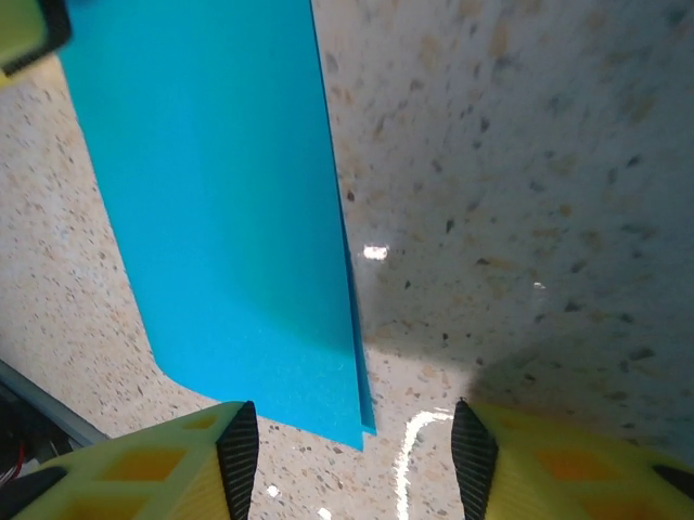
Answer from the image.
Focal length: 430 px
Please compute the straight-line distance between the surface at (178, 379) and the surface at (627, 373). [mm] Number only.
157
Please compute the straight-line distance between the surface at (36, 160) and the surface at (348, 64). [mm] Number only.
153
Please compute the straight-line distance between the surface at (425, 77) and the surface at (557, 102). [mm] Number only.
21
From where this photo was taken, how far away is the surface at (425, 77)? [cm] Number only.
7.1
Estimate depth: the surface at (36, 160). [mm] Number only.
167
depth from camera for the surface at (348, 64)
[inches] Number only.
3.1
